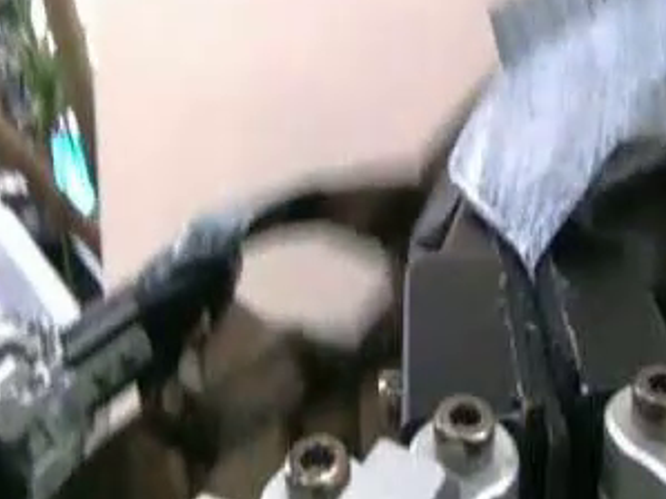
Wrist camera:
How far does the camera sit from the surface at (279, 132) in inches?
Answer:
25.3 in
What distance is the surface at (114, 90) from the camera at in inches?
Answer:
30.2 in
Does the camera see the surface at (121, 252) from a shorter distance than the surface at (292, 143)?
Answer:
no
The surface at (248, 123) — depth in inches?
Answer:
26.1 in
